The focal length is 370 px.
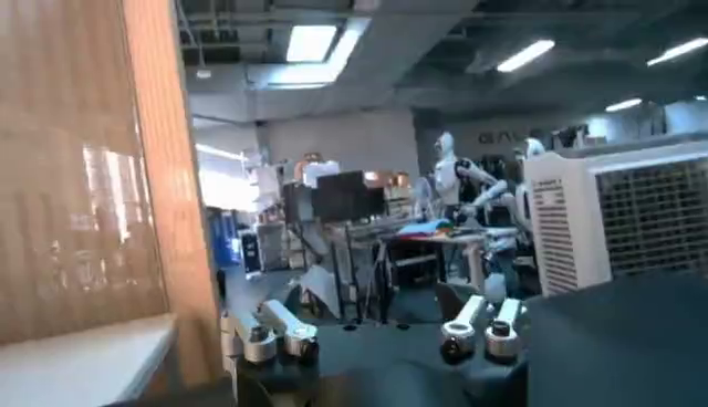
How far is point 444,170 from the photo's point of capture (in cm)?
328.3

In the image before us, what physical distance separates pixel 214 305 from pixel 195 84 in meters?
6.02

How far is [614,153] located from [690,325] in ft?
3.55

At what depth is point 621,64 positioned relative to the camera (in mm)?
6475

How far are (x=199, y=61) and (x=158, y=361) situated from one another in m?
5.94

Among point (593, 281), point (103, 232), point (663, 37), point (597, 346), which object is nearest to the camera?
point (597, 346)

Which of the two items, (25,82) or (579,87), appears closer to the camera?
(25,82)

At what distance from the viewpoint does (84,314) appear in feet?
3.96

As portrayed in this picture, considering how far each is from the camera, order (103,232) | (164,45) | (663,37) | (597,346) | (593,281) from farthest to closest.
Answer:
(663,37), (593,281), (103,232), (164,45), (597,346)

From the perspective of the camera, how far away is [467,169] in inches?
126.99

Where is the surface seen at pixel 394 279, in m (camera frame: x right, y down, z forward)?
(0.523, 0.916, 4.432)

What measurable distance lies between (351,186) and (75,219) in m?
1.58

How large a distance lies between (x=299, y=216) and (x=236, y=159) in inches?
173.06

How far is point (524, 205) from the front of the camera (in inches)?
86.78

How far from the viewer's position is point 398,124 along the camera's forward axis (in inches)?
300.73

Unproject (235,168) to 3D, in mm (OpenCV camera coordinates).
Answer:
(-2285, -689, 7182)

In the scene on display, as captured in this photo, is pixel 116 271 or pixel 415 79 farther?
pixel 415 79

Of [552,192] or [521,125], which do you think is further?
[521,125]

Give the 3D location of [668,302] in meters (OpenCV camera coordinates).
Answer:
(0.588, 0.183, 0.672)

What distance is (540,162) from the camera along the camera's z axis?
5.329 feet

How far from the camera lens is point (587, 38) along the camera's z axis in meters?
6.18

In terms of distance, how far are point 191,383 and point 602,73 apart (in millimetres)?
7924

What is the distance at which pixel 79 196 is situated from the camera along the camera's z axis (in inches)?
47.76
